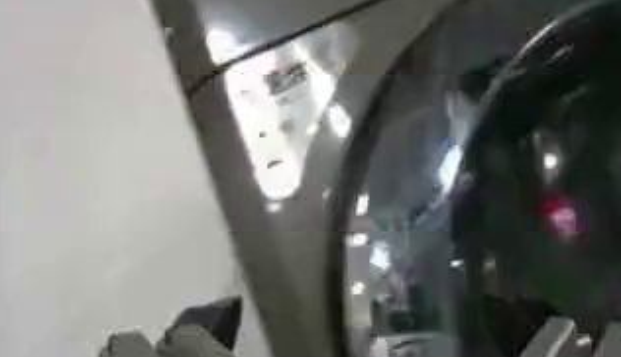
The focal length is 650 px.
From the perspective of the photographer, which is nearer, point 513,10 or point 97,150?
point 513,10

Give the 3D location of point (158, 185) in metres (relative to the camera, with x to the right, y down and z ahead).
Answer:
(-0.265, 0.011, 1.148)

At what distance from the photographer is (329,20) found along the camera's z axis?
1.785ft

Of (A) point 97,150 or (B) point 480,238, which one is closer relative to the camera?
(B) point 480,238

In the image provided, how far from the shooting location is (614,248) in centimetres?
49.8

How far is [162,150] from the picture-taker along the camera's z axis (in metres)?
1.157

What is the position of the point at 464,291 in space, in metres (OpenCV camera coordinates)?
(0.111, 0.081, 0.464)

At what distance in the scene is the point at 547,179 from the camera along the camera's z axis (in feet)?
1.682

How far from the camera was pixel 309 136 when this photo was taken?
53.0 centimetres

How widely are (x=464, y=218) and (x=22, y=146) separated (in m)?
0.954

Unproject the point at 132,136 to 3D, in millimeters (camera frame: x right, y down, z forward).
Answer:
(-315, -76, 1167)

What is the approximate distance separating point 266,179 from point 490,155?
0.179 m

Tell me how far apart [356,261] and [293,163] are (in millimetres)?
98

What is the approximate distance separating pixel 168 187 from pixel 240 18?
63.9 centimetres

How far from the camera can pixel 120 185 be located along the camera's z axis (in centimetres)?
115.6

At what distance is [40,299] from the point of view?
114.2 cm

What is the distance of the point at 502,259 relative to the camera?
49.4 cm

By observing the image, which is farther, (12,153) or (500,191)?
(12,153)

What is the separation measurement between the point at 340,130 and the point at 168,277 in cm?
68.5

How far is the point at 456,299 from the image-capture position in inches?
18.21

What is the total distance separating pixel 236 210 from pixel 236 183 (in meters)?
0.023
